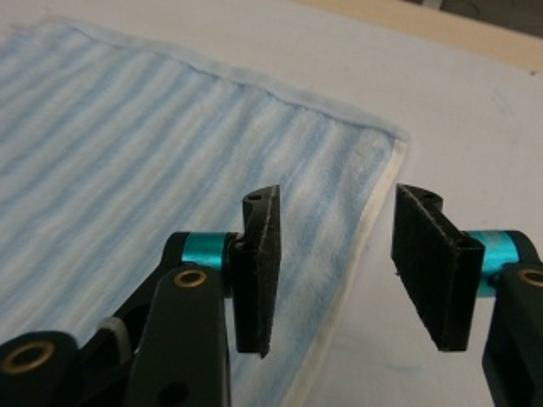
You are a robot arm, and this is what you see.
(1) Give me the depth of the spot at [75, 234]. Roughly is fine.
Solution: ~17 cm
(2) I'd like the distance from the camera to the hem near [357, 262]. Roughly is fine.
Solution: ~15 cm
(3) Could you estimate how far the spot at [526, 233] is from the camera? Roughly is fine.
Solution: ~16 cm
